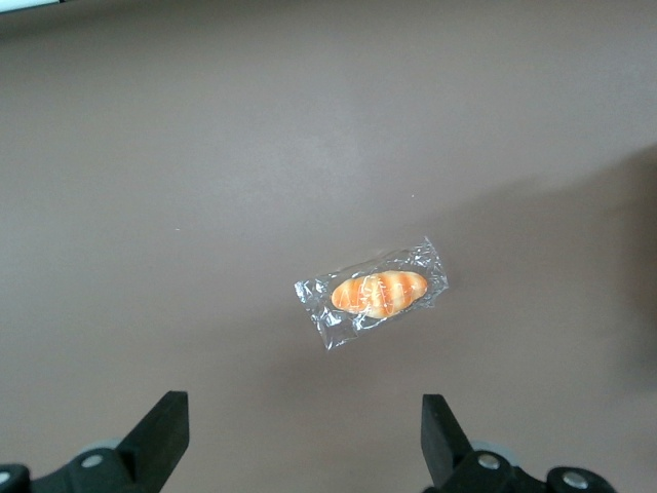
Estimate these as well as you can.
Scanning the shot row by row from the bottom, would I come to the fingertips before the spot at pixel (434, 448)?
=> No.
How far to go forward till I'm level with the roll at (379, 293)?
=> Approximately 14.7 inches.
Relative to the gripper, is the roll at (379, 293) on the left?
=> No.
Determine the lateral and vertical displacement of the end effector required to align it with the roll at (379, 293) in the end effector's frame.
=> Right by 3.1 inches, down by 2.6 inches.
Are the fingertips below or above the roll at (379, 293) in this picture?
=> Below.
